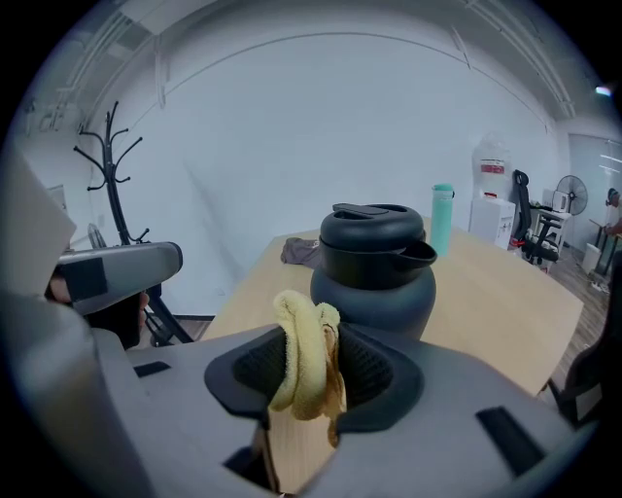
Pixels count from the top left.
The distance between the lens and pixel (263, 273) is 56.4 centimetres.
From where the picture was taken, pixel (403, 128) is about 71.0 centimetres away.
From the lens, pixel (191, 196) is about 89.5 centimetres away.
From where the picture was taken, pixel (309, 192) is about 89.8 centimetres away.
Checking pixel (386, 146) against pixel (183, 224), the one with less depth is pixel (386, 146).
